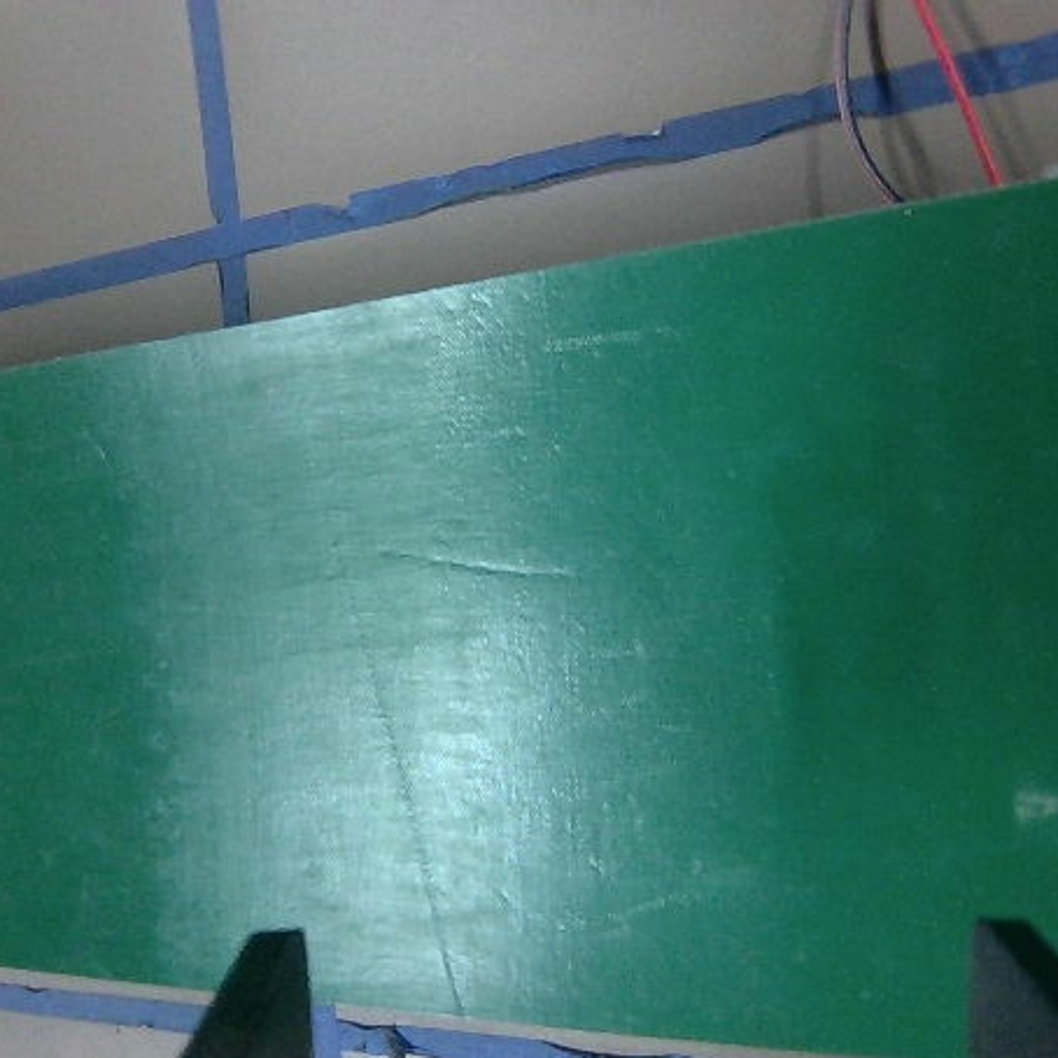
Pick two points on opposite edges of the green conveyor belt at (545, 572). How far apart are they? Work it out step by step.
True span: about 14.8 cm
Edge pixels: (545, 273), (545, 1021)
Apparent span = 1021 - 273 = 748 px
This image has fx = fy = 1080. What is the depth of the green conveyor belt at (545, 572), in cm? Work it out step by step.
Distance from the camera = focal length * true span / apparent span = 1080 * 14.8 / 748 = 21.4 cm
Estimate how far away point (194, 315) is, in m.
0.316
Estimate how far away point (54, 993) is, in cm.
37.1
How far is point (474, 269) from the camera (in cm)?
28.2
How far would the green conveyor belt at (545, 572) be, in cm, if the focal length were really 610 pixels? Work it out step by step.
Distance from the camera = focal length * true span / apparent span = 610 * 14.8 / 748 = 12.1 cm
